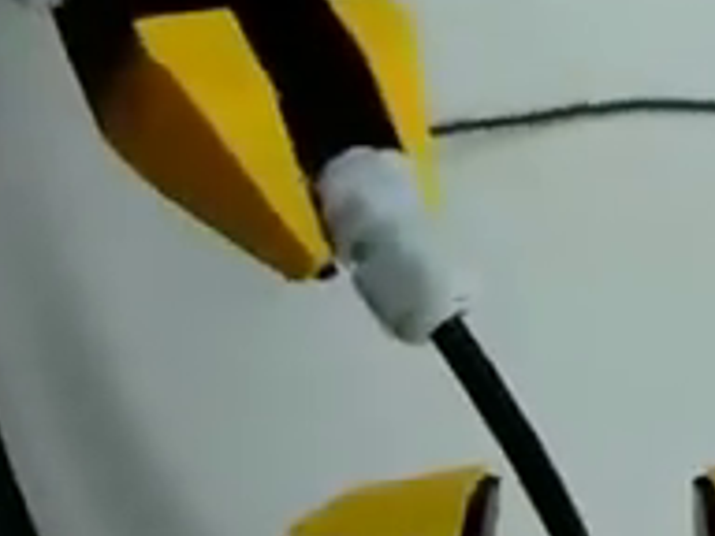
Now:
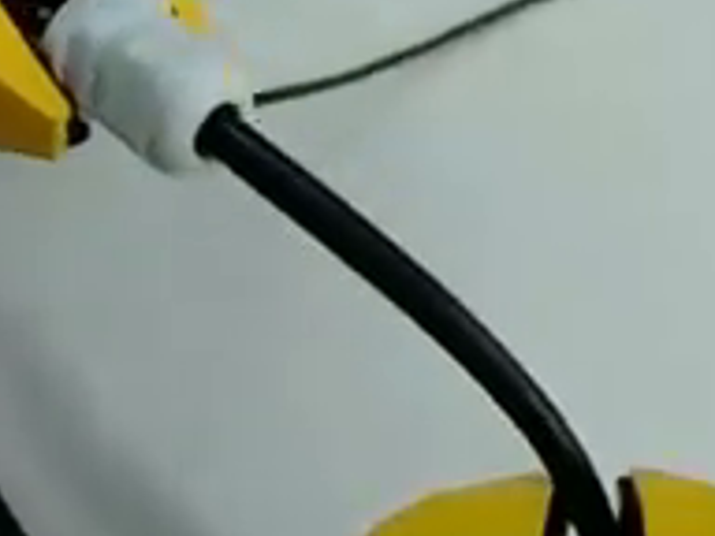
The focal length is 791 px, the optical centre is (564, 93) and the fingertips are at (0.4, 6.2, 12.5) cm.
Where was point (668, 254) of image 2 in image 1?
[673, 390]
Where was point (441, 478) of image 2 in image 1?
[377, 476]
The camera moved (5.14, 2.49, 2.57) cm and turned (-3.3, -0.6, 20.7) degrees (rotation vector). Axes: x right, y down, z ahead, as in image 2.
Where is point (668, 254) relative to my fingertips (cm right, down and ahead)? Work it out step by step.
Match in image 1: (673, 390)
Lens distortion: too large to triangulate
Depth by eye ≈ 31.0 cm
Right of the camera ≈ 4.1 cm
Down from the camera ≈ 6.5 cm
Offset = (right, down, depth) − fingertips = (4.1, 6.5, 31.0) − (0.4, 6.2, 12.5) = (3.7, 0.3, 18.5) cm
Would closing now pinch that exact spot? no
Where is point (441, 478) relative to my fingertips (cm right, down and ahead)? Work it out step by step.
Match in image 1: (377, 476)
Lens distortion: too large to triangulate
Depth by eye ≈ 24.0 cm
Right of the camera ≈ -4.1 cm
Down from the camera ≈ 12.9 cm
Offset = (right, down, depth) − fingertips = (-4.1, 12.9, 24.0) − (0.4, 6.2, 12.5) = (-4.5, 6.7, 11.5) cm
Would closing now pinch that exact spot? no
